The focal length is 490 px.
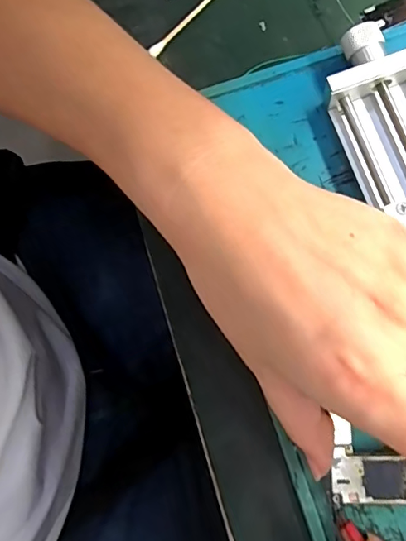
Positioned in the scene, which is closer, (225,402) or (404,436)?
(404,436)

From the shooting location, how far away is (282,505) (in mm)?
237

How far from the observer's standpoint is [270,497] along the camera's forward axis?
238mm

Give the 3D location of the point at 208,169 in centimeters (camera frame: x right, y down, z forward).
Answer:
(0.3, -3.9, 17.9)

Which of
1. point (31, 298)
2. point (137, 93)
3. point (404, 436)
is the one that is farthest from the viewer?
point (31, 298)

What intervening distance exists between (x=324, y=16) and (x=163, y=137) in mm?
134

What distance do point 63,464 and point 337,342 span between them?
302mm

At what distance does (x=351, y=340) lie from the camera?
0.538 ft

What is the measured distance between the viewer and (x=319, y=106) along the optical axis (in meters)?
0.241

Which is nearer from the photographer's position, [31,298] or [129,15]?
[129,15]

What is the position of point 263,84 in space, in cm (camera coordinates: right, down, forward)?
(3.3, -10.0, 24.6)

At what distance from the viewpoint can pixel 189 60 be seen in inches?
10.01

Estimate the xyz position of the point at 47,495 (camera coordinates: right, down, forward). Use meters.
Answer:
(-0.101, 0.149, 0.386)

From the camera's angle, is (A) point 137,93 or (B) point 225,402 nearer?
(A) point 137,93

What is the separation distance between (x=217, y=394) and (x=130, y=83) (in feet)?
0.484

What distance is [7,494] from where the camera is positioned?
35.0cm

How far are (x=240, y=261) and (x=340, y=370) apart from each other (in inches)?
1.96

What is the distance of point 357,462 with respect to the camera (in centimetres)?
22.5

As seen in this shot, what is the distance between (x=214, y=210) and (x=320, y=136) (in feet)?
0.318

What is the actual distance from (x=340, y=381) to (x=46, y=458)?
0.902 feet

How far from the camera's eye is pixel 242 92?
24.8cm

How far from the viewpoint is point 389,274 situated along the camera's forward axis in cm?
17.4

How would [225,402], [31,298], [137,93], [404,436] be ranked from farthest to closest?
[31,298] → [225,402] → [137,93] → [404,436]
